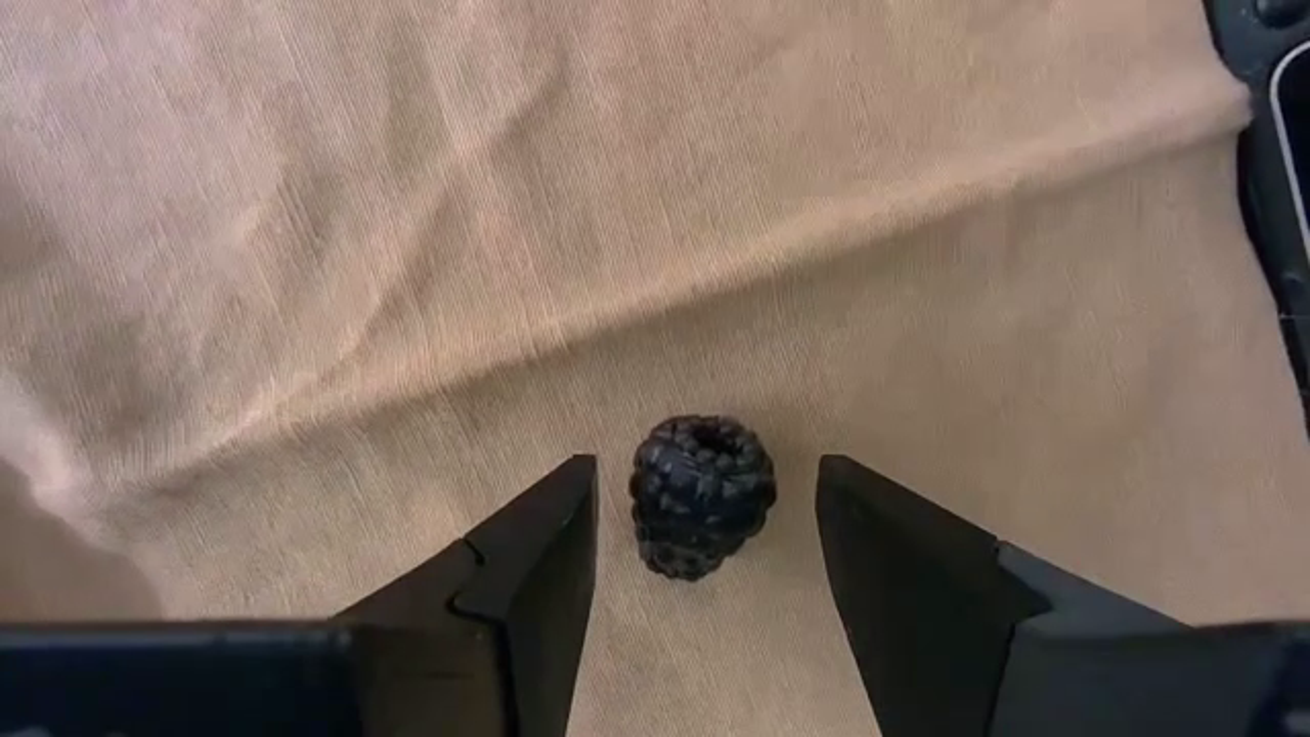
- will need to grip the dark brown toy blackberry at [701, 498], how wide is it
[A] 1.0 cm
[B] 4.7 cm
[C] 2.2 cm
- C
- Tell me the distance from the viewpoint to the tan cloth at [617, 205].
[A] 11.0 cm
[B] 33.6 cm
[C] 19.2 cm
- A
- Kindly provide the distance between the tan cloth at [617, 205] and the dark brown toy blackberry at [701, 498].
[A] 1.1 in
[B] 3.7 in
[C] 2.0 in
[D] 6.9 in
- C
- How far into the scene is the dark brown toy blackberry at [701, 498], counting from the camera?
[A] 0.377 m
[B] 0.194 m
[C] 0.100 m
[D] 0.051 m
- C
